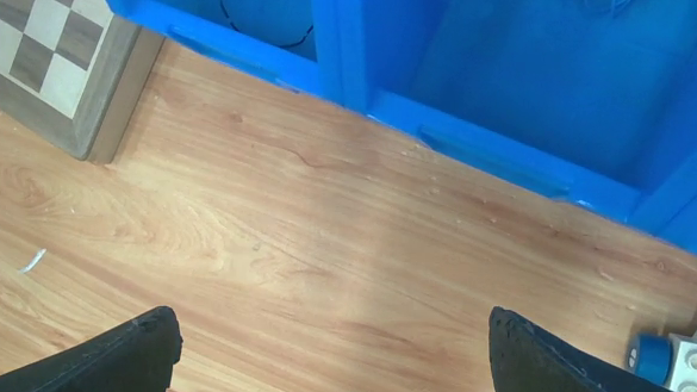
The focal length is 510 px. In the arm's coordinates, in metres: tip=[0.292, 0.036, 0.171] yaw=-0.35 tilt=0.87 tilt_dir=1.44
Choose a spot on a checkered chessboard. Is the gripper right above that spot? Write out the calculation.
Checkered chessboard: at (29, 23)
Going straight down, the gripper lands at: (412, 280)
Offset right in the picture: about -0.256 m
Offset up in the picture: about 0.174 m
Picture right, in the arm's axes = (cos(yaw), sin(yaw)) = (cos(-0.35), sin(-0.35)) = (0.939, -0.343)
Picture up, in the arm's axes = (-sin(yaw), cos(yaw)) = (0.343, 0.939)
Move = offset right * picture right + offset up * picture up = -0.256 * (0.939, -0.343) + 0.174 * (0.343, 0.939) = (-0.181, 0.251) m
New position = tip + move = (0.292, 0.036) + (-0.181, 0.251) = (0.111, 0.287) m
Distance to move = sqrt((-0.181)^2 + 0.251^2) = 0.309 m
Lined up (within 0.02 m)? 0.309 >= 0.02, so no
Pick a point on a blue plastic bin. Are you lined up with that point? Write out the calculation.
Blue plastic bin: at (601, 101)
Going straight down, the gripper lands at: (412, 280)
Offset right in the picture: about 0.100 m
Offset up in the picture: about 0.095 m
Picture right, in the arm's axes = (cos(yaw), sin(yaw)) = (cos(-0.35), sin(-0.35)) = (0.939, -0.343)
Picture up, in the arm's axes = (-sin(yaw), cos(yaw)) = (0.343, 0.939)
Move = offset right * picture right + offset up * picture up = 0.100 * (0.939, -0.343) + 0.095 * (0.343, 0.939) = (0.126, 0.055) m
New position = tip + move = (0.292, 0.036) + (0.126, 0.055) = (0.418, 0.091) m
Distance to move = sqrt(0.126^2 + 0.055^2) = 0.137 m
Lined up (within 0.02 m)? 0.137 >= 0.02, so no
